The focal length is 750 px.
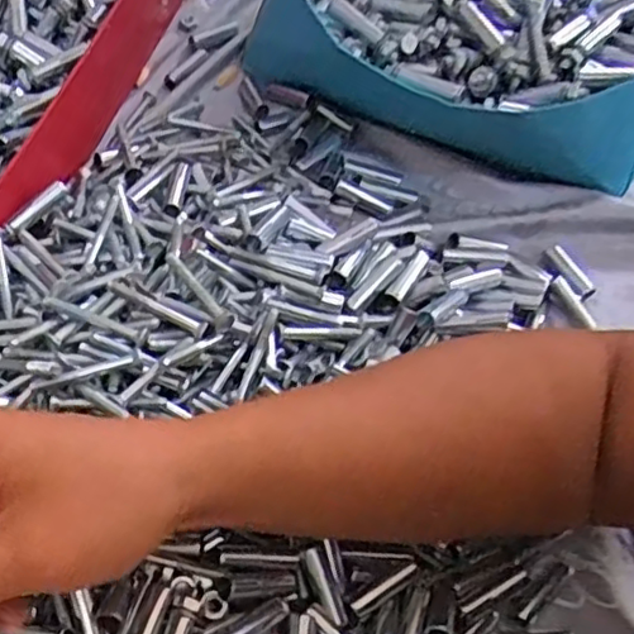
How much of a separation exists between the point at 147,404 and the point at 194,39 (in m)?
0.341

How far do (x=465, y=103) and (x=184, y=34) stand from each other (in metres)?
0.236

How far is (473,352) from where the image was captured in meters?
0.362

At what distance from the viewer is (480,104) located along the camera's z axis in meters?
0.493

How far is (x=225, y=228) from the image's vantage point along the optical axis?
1.459 feet

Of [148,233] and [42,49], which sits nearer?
[148,233]

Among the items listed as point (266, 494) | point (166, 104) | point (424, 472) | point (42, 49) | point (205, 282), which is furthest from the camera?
point (166, 104)

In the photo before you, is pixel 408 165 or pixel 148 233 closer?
pixel 148 233

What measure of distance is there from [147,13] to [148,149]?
129 mm

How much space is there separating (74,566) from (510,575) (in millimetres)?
235

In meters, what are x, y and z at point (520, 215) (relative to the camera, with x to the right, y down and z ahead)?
(0.127, -0.062, 0.529)

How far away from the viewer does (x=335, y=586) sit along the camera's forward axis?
0.345 meters

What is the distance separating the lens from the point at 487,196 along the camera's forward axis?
1.781 feet

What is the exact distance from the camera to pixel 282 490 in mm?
298

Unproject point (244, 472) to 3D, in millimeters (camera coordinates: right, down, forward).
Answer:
(-28, 60, 284)

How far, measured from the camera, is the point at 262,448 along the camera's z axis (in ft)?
0.946

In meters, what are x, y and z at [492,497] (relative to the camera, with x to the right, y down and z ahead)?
(0.077, 0.083, 0.349)

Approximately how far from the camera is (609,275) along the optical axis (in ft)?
1.725

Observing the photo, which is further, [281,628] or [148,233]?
[148,233]

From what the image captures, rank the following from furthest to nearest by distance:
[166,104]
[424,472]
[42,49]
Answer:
1. [166,104]
2. [42,49]
3. [424,472]

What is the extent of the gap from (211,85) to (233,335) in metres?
0.251

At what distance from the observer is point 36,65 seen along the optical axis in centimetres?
47.8
